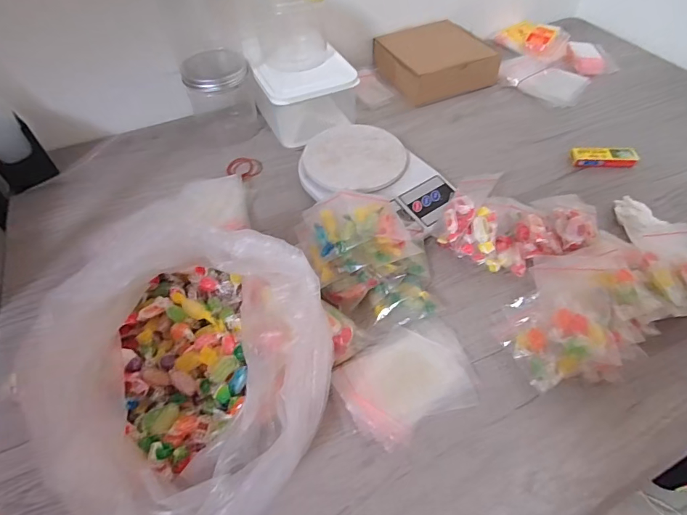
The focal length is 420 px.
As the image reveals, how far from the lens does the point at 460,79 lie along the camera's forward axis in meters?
0.69

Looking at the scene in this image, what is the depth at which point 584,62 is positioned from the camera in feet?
2.36

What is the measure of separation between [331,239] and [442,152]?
0.917 ft

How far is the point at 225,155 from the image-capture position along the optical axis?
0.62m

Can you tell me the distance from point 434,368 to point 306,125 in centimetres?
40.2

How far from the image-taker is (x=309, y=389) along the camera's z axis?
32.1 cm

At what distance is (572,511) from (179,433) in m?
0.31

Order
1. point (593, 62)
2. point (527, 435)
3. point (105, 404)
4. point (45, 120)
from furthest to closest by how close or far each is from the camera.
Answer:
point (593, 62) → point (45, 120) → point (527, 435) → point (105, 404)

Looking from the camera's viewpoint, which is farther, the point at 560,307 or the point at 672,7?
the point at 672,7

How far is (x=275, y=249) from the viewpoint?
35.1 centimetres

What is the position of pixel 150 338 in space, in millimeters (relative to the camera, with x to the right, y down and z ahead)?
(-172, 72, 386)

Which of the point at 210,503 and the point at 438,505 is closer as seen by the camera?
the point at 210,503

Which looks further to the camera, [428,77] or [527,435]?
[428,77]

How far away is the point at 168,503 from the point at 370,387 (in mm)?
174

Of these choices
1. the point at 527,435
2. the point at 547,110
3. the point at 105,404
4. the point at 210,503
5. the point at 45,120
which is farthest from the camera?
the point at 547,110

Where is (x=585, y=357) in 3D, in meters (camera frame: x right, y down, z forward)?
(0.201, 0.082, 0.347)

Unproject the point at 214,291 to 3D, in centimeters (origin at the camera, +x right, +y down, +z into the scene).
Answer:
(-12.6, 3.3, 41.9)

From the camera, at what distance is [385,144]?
55.6 cm

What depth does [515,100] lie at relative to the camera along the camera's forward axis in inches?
26.38

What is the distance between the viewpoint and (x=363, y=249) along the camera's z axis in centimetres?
41.5

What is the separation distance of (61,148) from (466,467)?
64.1 cm

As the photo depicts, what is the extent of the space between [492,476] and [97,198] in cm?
55.4

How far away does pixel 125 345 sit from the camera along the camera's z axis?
37.2 centimetres
